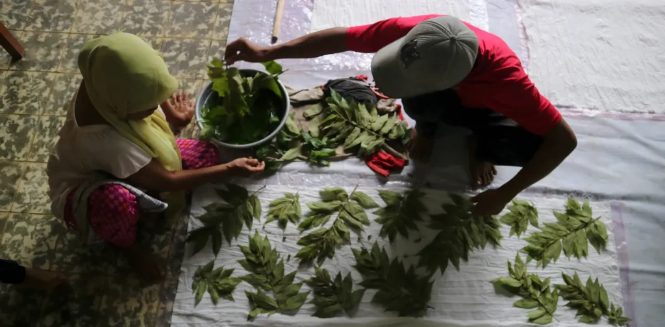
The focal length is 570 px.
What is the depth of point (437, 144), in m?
2.215
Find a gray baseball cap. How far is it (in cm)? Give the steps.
Pixel: (426, 58)
Opposite edges: (375, 81), (475, 36)
Size in pixels = √((475 − 375)² + (81 − 36)²) = 110 px
Physical size ≈ 30.5 cm
Distance = focal length × physical size / size in pixels = 570 × 30.5 / 110 = 158.0 cm
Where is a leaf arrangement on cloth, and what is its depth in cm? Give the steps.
Pixel: (269, 279)
Opposite edges: (250, 237), (284, 313)
Size in pixels = √((284 − 250)² + (313 − 237)²) = 83 px
Physical size ≈ 28.3 cm
Distance = focal length × physical size / size in pixels = 570 × 28.3 / 83 = 194.3 cm
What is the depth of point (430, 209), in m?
2.078
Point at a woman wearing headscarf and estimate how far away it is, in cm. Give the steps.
Pixel: (128, 148)
Opposite edges: (128, 35), (136, 270)
Size in pixels = √((136 − 128)² + (270 − 35)²) = 235 px
Physical size ≈ 70.8 cm
Distance = focal length × physical size / size in pixels = 570 × 70.8 / 235 = 171.7 cm
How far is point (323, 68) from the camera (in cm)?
240.2
